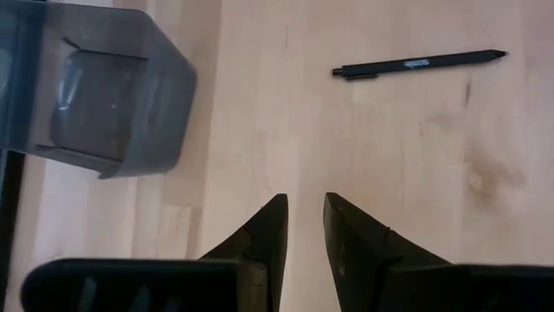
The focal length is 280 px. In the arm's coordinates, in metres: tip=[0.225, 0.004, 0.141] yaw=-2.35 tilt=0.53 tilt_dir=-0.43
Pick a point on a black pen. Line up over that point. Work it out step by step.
Black pen: pixel (360, 70)
Where the gripper would land: (325, 204)
Offset right in the picture ≈ 0.037 m
Offset up in the picture ≈ 0.121 m
Picture right, in the arm's axes = (cos(yaw), sin(yaw)) = (cos(-2.35), sin(-2.35)) = (-0.703, -0.711)
Picture up, in the arm's axes = (-sin(yaw), cos(yaw)) = (0.711, -0.703)
Move = offset right · picture right + offset up · picture up = 0.037 · (-0.703, -0.711) + 0.121 · (0.711, -0.703) = (0.060, -0.111) m
Target = tip + move = (0.225, 0.004) + (0.060, -0.111) = (0.285, -0.107) m
Length of the move = √(0.060² + (-0.111)²) = 0.126 m
Already lined up (within 0.02 m)? 0.126 ≥ 0.02, so no
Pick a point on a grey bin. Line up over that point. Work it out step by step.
Grey bin: pixel (99, 76)
Where the gripper would land: (325, 204)
Offset right in the picture ≈ -0.258 m
Offset up in the picture ≈ 0.149 m
Picture right, in the arm's axes = (cos(yaw), sin(yaw)) = (cos(-2.35), sin(-2.35)) = (-0.703, -0.711)
Picture up, in the arm's axes = (-sin(yaw), cos(yaw)) = (0.711, -0.703)
Move = offset right · picture right + offset up · picture up = -0.258 · (-0.703, -0.711) + 0.149 · (0.711, -0.703) = (0.287, 0.079) m
Target = tip + move = (0.225, 0.004) + (0.287, 0.079) = (0.512, 0.083) m
Length of the move = √(0.287² + 0.079²) = 0.298 m
Already lined up (within 0.02 m)? 0.298 ≥ 0.02, so no
